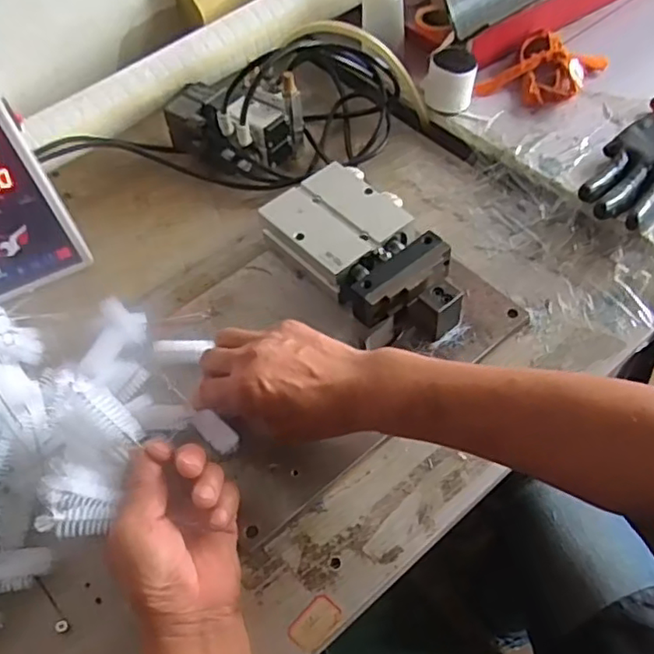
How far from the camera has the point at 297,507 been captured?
459 millimetres

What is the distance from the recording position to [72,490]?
0.406 meters

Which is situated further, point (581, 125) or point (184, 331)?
point (581, 125)

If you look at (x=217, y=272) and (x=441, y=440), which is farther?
(x=217, y=272)

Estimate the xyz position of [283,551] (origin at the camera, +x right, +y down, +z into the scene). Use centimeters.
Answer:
(-3.3, 16.8, 44.1)

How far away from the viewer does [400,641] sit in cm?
100.1

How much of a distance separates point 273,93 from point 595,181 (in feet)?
1.108

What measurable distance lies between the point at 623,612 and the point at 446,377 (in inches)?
11.75

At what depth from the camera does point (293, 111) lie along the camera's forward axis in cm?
68.5

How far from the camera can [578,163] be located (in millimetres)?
651

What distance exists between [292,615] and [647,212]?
0.480 meters

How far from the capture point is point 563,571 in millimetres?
529

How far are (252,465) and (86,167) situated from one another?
453 mm

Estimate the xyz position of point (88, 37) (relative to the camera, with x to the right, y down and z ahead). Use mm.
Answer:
(-252, -302, 744)

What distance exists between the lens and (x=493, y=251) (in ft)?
2.010

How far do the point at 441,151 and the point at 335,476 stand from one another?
1.332ft

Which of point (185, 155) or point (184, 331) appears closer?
point (184, 331)

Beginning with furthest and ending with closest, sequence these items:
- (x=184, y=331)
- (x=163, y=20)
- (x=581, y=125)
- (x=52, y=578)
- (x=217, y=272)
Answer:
1. (x=163, y=20)
2. (x=581, y=125)
3. (x=217, y=272)
4. (x=184, y=331)
5. (x=52, y=578)

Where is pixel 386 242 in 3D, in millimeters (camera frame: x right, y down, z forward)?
(56, -73, 571)

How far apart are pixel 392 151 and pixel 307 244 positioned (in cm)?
22.1

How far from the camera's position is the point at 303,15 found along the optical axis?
0.750 metres

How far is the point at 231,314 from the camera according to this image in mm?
576

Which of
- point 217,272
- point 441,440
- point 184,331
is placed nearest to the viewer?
point 441,440
